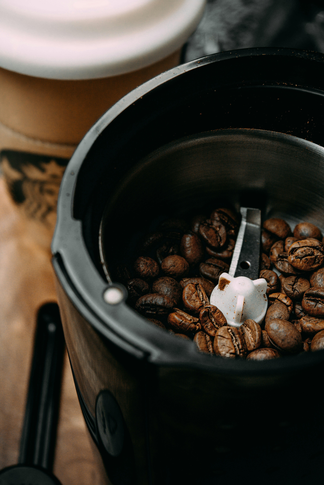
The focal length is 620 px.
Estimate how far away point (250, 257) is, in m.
0.196
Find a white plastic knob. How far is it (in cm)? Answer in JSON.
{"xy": [240, 298], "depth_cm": 17.8}
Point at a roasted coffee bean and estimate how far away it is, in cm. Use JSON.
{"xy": [283, 335], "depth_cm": 17.1}
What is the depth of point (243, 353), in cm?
17.1
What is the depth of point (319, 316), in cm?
18.2
